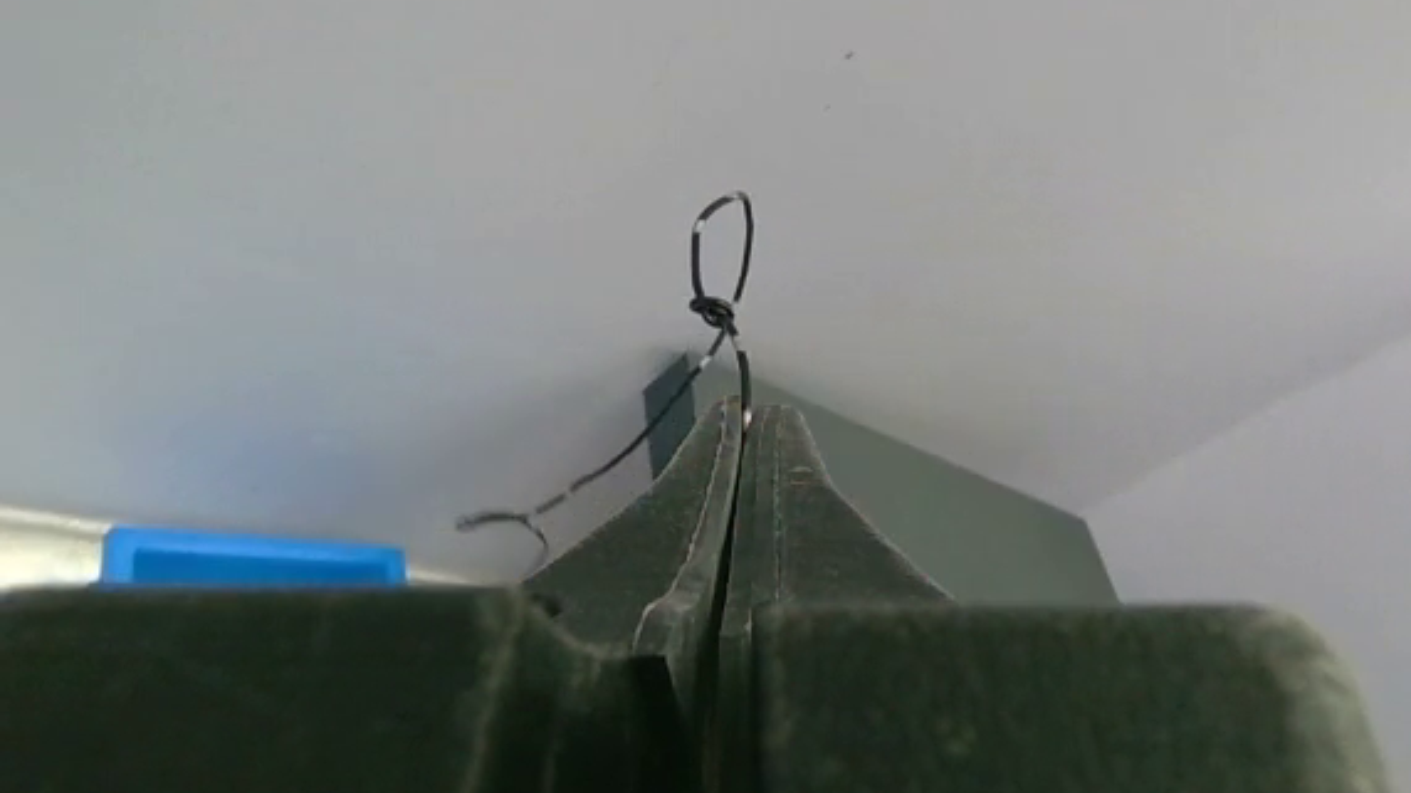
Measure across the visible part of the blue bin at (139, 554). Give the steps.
True size ≈ 15.0 cm
Edges: (102, 555), (404, 555)
Apparent size = 404 - 102 = 302 px
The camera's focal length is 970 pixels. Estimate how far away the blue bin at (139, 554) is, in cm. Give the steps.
Depth = focal length × true size / apparent size = 970 × 15.0 / 302 = 48.2 cm
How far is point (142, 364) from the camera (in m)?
0.47
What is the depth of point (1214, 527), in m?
0.86
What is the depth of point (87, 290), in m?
0.42
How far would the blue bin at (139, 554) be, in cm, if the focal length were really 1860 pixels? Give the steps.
Depth = focal length × true size / apparent size = 1860 × 15.0 / 302 = 92.4 cm
